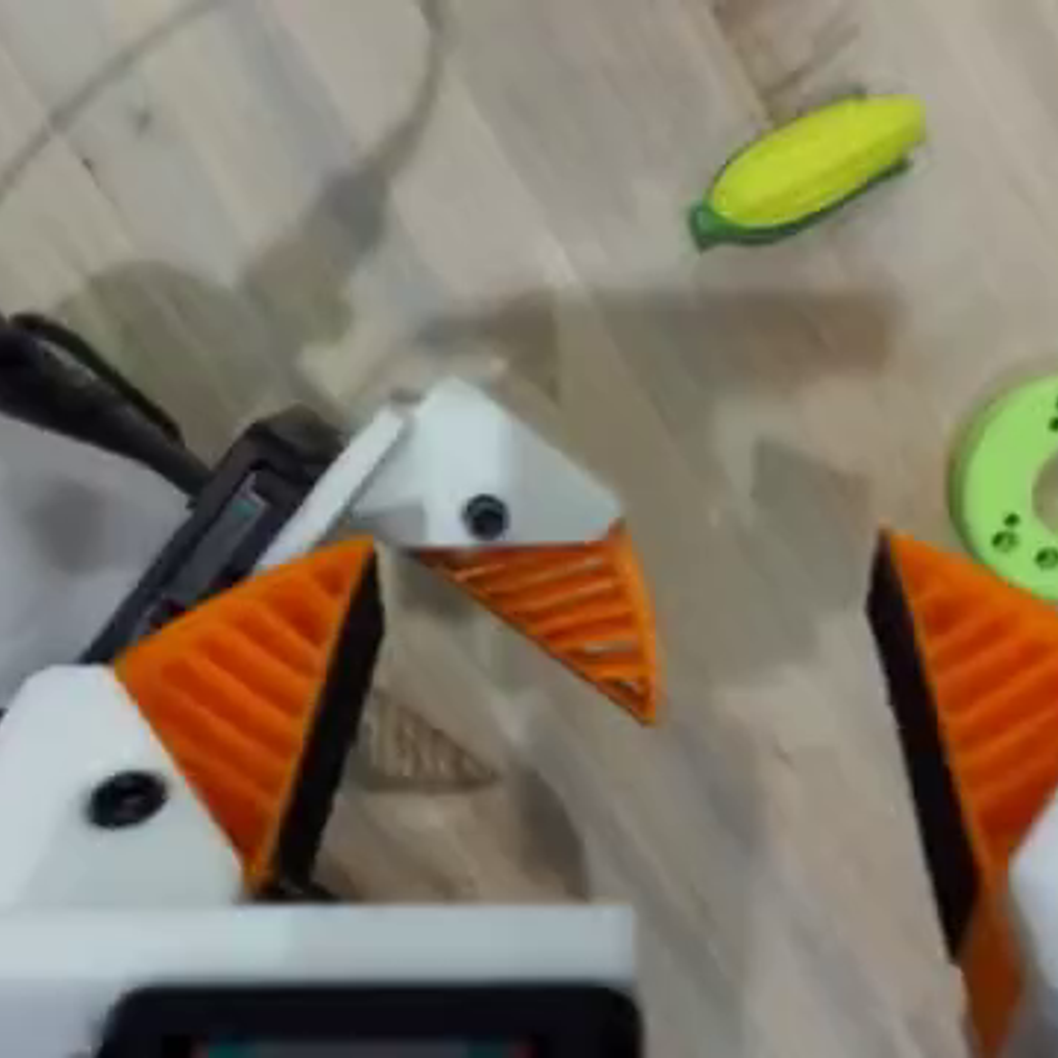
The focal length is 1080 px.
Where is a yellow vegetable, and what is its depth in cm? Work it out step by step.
Location: (812, 163)
Edges: (692, 232), (922, 101)
Span in the image = √((922 - 692)² + (232 - 101)²) = 265 px
Real span ≈ 9.4 cm
Distance from the camera = focal length · real span / span in the image = 1080 · 9.4 / 265 = 38.3 cm
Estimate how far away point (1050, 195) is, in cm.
41.1
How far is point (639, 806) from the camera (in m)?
0.453
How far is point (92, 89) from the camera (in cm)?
39.5
